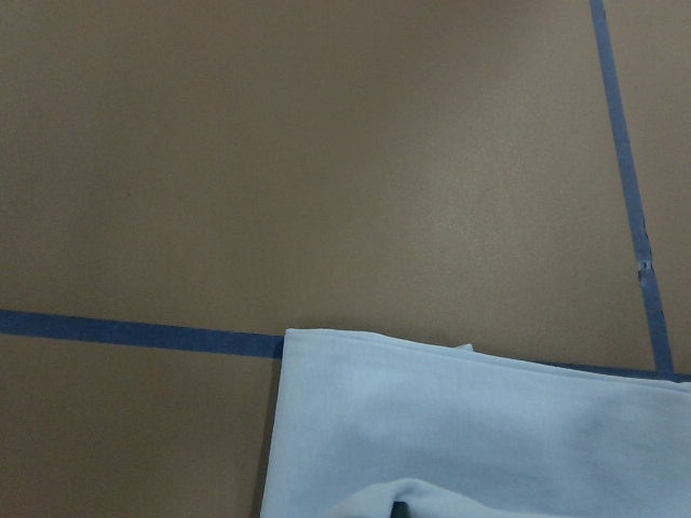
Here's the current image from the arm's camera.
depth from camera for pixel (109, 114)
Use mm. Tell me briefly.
Maybe 251 mm.
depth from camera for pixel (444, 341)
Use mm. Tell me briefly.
Maybe 231 mm.
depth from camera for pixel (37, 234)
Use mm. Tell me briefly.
Maybe 224 mm.
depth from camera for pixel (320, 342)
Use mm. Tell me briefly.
Maybe 219 mm.
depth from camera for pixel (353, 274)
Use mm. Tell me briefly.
Maybe 237 mm.
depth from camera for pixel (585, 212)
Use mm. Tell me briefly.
Maybe 270 mm.
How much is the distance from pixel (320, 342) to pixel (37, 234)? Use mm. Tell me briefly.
Straight line: 135 mm.
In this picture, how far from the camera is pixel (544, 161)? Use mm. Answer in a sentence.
I'd estimate 279 mm.
